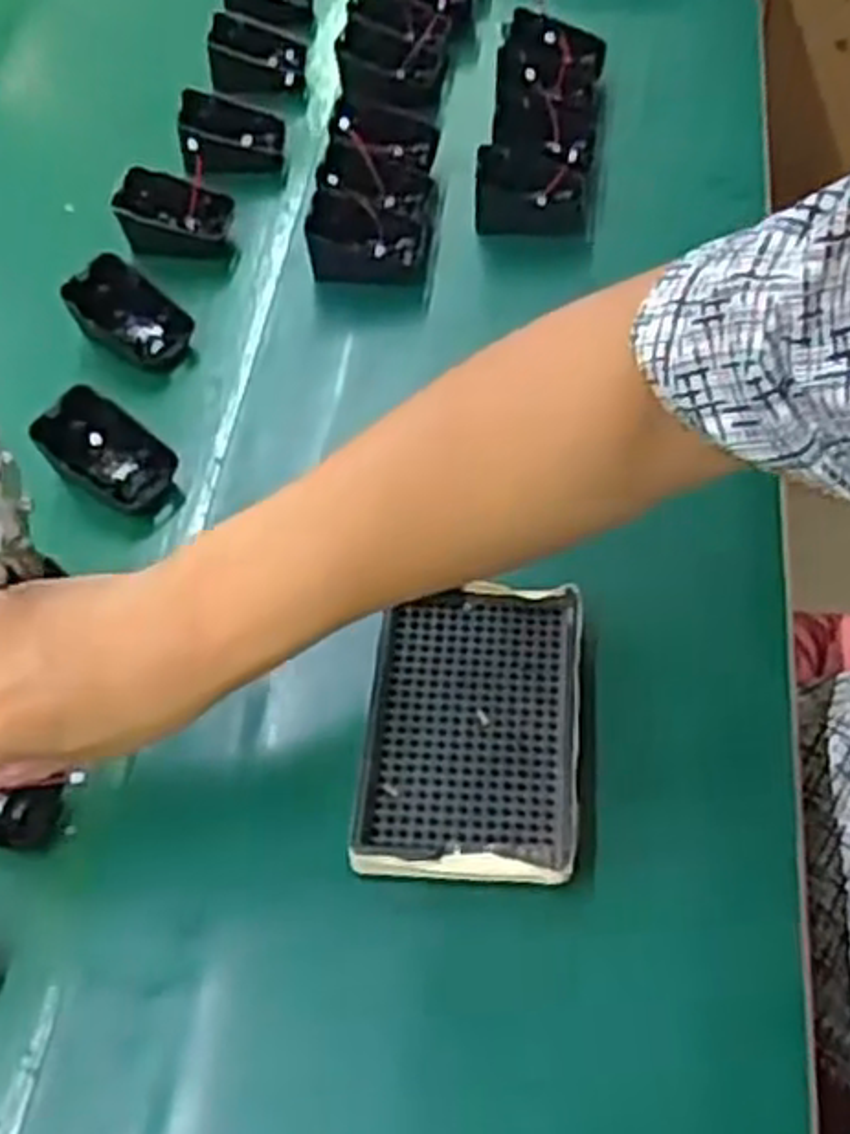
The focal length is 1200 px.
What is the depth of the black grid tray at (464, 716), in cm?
54.1
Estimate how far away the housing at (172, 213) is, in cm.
74.6
